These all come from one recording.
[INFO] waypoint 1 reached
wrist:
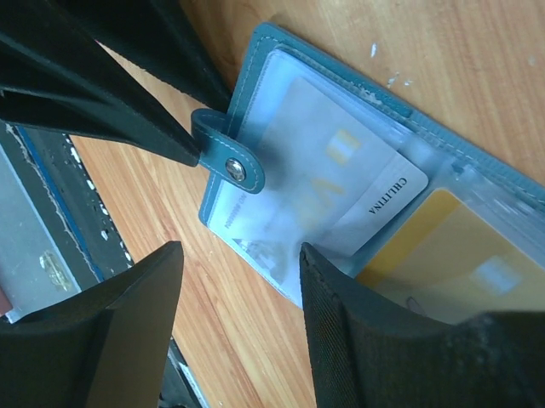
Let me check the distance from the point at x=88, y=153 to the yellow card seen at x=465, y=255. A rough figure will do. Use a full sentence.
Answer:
The distance separating the point at x=88, y=153 and the yellow card seen at x=465, y=255 is roughly 0.23m.
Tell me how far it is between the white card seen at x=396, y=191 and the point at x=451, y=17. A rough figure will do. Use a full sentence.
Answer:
In the real scene, the white card seen at x=396, y=191 and the point at x=451, y=17 are separated by 0.05m, point to point.
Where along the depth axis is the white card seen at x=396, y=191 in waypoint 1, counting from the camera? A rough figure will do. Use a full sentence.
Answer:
The white card seen at x=396, y=191 in waypoint 1 sits 0.11m from the camera.
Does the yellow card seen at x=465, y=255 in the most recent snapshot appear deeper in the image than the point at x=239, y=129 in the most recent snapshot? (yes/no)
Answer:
no
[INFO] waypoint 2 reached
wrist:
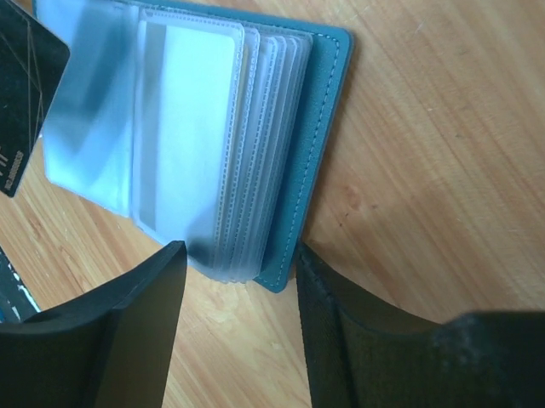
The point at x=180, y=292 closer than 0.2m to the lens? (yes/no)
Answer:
yes
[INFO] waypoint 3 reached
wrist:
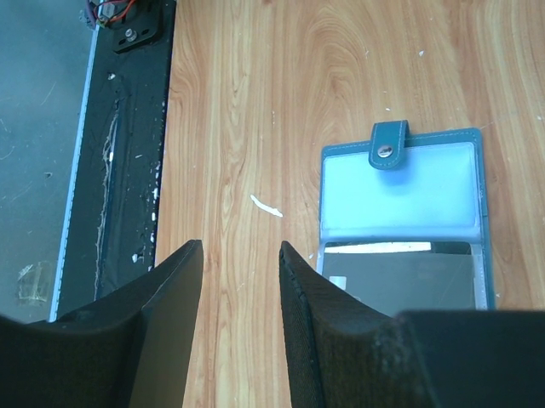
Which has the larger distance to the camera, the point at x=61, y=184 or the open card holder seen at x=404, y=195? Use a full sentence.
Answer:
Between the open card holder seen at x=404, y=195 and the point at x=61, y=184, the one that lies farther from the camera is the point at x=61, y=184.
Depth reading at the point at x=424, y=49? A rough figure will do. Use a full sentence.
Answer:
Measured from the camera, the point at x=424, y=49 is 0.27m away.
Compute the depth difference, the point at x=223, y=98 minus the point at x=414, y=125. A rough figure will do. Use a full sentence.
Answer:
Measured from the camera, the point at x=223, y=98 sits behind the point at x=414, y=125 by 0.08m.
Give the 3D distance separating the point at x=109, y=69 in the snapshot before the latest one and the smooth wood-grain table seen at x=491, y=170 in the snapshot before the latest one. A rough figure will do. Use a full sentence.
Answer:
From the point at x=109, y=69 in the snapshot before the latest one to the smooth wood-grain table seen at x=491, y=170 in the snapshot before the latest one it is 0.15m.
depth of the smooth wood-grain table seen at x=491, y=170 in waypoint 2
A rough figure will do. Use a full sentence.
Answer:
From where the picture was taken, the smooth wood-grain table seen at x=491, y=170 in waypoint 2 is about 0.12m away.
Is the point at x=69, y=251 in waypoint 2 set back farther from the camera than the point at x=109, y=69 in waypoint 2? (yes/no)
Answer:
yes
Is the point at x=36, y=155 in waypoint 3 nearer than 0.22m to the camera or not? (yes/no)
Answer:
no
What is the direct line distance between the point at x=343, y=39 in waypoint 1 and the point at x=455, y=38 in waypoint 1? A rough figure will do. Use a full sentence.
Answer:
Measured in 3D, the distance from the point at x=343, y=39 in waypoint 1 to the point at x=455, y=38 in waypoint 1 is 0.03m.
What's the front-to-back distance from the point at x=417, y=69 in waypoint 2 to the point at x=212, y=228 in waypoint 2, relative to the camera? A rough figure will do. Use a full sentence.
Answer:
Seen from the camera, the point at x=212, y=228 in waypoint 2 lies further off than the point at x=417, y=69 in waypoint 2 by about 0.02m.
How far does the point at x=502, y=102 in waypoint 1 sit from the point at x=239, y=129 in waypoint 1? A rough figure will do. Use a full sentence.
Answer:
The segment joining the point at x=239, y=129 in waypoint 1 and the point at x=502, y=102 in waypoint 1 has a length of 0.08m.
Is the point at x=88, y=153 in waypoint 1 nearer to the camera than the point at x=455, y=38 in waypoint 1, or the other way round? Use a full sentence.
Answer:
Checking the point at x=455, y=38 in waypoint 1 against the point at x=88, y=153 in waypoint 1, the one with less depth is the point at x=455, y=38 in waypoint 1.
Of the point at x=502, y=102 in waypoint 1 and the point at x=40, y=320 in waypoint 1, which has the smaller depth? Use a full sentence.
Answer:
Between the point at x=502, y=102 in waypoint 1 and the point at x=40, y=320 in waypoint 1, the one closer to the camera is the point at x=40, y=320 in waypoint 1.
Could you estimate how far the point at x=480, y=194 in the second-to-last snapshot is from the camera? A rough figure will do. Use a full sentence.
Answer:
Seen from the camera, the point at x=480, y=194 in the second-to-last snapshot lies at a depth of 0.12m.
